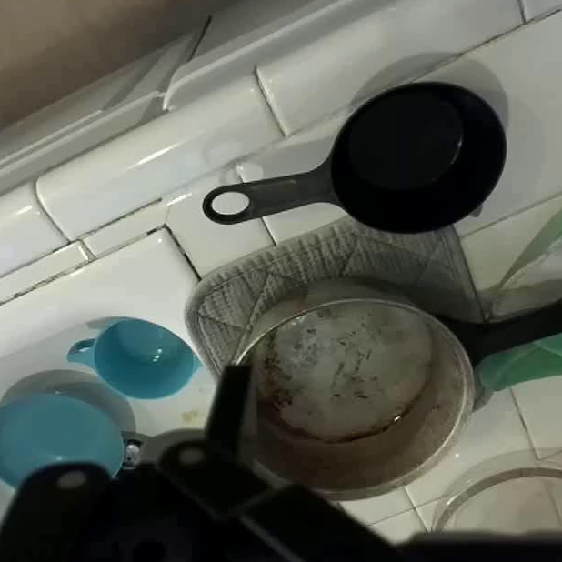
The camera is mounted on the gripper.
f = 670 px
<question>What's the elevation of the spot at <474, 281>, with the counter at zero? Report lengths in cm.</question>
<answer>It's 0.0 centimeters up.</answer>
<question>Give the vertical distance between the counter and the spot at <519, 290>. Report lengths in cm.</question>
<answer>It's 1.6 centimeters up.</answer>
